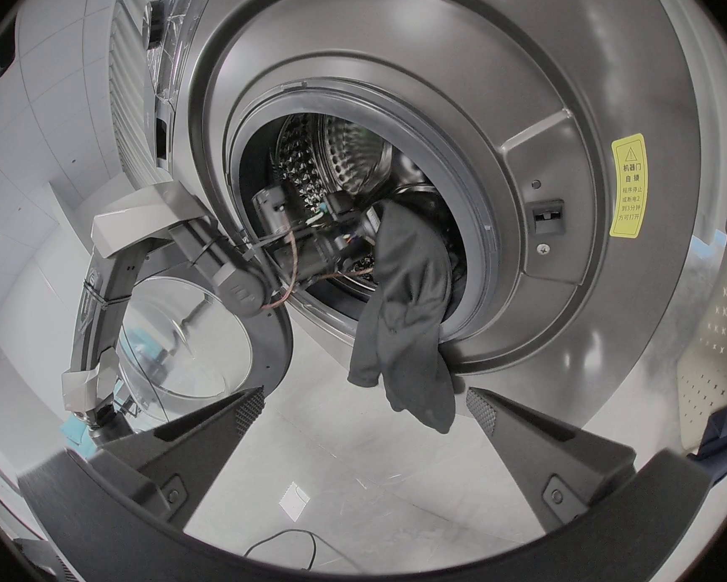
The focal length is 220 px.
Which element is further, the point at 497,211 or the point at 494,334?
the point at 494,334

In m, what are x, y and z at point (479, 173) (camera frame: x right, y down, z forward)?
(0.065, -0.065, 0.103)

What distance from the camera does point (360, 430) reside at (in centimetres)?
53.8

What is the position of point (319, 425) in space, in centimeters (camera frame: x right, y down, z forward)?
(-13.3, 41.7, 60.4)

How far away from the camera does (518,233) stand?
115 mm

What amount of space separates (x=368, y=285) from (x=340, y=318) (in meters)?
0.077

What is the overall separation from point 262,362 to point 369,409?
0.336 metres

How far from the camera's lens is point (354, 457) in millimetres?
483

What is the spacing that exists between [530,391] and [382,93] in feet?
1.123

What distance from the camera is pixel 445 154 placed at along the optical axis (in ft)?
0.336

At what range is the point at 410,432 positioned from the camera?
0.471 m

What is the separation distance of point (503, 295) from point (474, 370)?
14.2 cm

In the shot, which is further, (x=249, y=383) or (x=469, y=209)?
(x=249, y=383)

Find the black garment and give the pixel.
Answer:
(406, 310)

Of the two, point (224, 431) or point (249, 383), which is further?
point (249, 383)

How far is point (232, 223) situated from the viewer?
320 millimetres

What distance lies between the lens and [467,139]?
0.093 metres

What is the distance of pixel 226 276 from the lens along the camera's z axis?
0.649 feet
